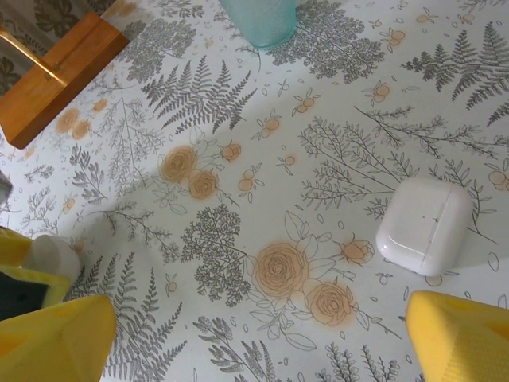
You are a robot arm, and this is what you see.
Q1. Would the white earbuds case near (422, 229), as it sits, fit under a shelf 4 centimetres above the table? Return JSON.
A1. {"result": true}

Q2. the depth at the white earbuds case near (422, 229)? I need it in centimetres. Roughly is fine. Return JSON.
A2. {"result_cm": 18}

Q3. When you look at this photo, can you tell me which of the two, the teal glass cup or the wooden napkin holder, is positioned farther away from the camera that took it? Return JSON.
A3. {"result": "wooden napkin holder"}

